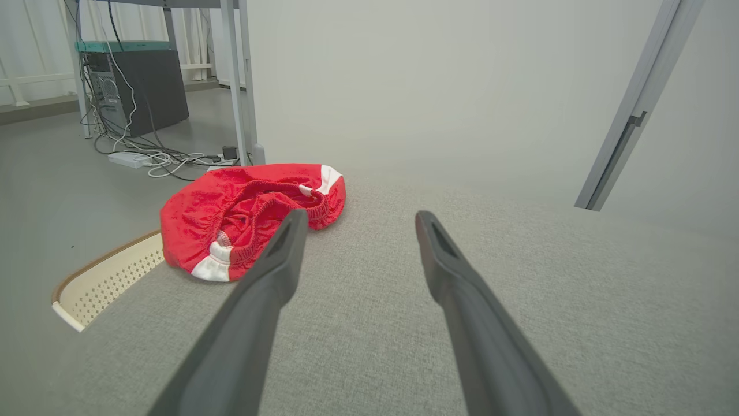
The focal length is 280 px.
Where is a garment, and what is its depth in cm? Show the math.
Position in the image: (242, 216)
Opposite edges: (165, 259), (325, 165)
Size in pixels = sqrt((325 - 165)^2 + (259 - 165)^2) = 186 px
Physical size: about 23.2 cm
Distance = focal length * physical size / size in pixels = 280 * 23.2 / 186 = 34.9 cm
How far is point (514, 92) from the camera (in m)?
0.670
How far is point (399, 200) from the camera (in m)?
0.423
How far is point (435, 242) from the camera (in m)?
0.089
